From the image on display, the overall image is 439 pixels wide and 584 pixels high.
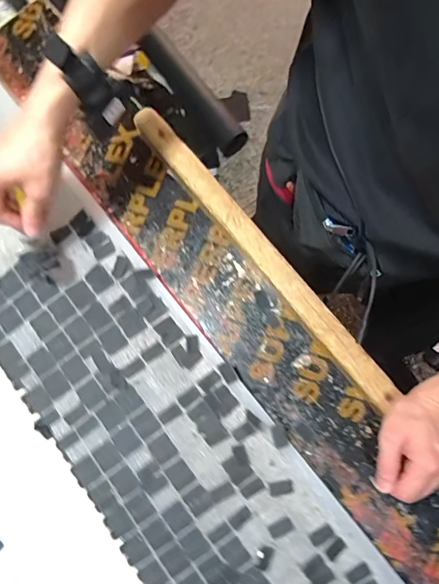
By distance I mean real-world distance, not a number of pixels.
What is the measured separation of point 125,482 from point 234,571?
173mm

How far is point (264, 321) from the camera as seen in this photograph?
0.570 m

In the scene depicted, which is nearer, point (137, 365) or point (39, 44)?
point (137, 365)

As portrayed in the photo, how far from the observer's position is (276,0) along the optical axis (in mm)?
2064

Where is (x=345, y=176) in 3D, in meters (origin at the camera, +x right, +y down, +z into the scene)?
(0.130, -0.111, 0.465)

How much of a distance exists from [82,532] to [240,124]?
1.627 meters

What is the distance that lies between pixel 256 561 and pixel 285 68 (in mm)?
1811

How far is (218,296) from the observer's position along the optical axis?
0.587m

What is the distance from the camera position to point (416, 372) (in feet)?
4.641

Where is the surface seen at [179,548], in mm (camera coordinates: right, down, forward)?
(-49, 319, 463)

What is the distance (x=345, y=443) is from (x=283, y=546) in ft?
0.492

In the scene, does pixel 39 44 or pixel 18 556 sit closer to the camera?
pixel 18 556

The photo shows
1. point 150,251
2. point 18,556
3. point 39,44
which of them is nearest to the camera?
point 18,556

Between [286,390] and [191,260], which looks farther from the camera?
[191,260]

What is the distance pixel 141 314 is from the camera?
1.825 ft

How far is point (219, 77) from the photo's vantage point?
1.840 m

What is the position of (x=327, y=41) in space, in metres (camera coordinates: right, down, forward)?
(0.093, -0.209, 0.412)

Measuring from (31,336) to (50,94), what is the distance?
0.934 feet

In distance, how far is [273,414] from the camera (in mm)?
527

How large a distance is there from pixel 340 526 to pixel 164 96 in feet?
5.493

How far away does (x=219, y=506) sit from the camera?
47.2 centimetres

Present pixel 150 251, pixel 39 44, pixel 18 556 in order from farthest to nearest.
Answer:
pixel 39 44 → pixel 150 251 → pixel 18 556

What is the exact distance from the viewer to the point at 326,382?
540 millimetres
